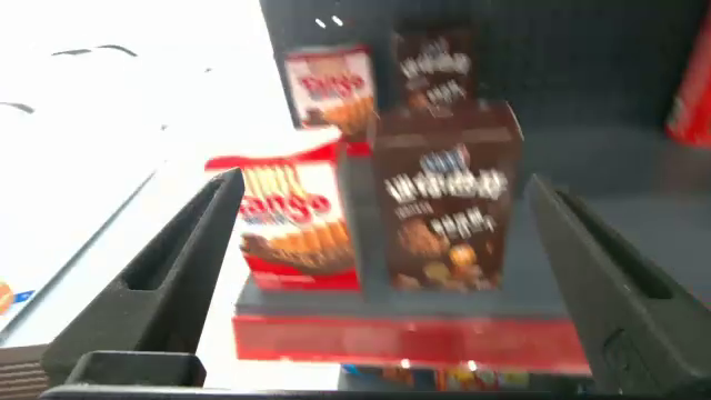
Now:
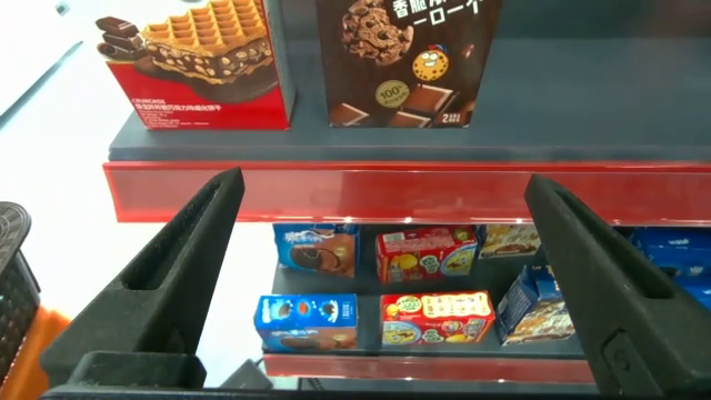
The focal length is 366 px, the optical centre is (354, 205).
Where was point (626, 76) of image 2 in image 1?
[634, 238]
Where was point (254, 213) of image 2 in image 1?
[335, 355]
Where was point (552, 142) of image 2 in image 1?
[568, 306]
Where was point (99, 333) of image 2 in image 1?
on the gripper
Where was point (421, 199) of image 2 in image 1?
[464, 350]
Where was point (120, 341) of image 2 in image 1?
on the gripper
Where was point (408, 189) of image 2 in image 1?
[452, 343]
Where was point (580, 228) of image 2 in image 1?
on the gripper
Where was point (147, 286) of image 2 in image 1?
on the gripper
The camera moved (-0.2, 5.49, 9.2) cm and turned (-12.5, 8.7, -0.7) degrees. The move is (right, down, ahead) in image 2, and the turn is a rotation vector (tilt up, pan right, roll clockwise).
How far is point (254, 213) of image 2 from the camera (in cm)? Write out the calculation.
In image 1: (335, 355)
Lens distortion: small
Without the rotation = (335, 355) rotated by (12.5, -8.7, 0.7) degrees = (280, 269)
Parallax in y = 269 - 213 = 56 px
Pixels from centre = 269 - 205 = 64 px
Depth = (focal length × move down - pixels from centre × move ahead) / parallax = (366 × 5.49 - 64 × 9.2) / 56 = (2009.34 - 588.8) / 56 = 1420.54 / 56 = 25.4 cm
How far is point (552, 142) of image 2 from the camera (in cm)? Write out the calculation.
In image 1: (568, 306)
Lens distortion: small
Without the rotation = (568, 306) rotated by (12.5, -8.7, 0.7) degrees = (493, 222)
Parallax in y = 222 - 142 = 80 px
Pixels from centre = 222 - 205 = 17 px
Depth = (focal length × move down - pixels from centre × move ahead) / parallax = (366 × 5.49 - 17 × 9.2) / 80 = (2009.34 - 156.4) / 80 = 1852.94 / 80 = 23.2 cm
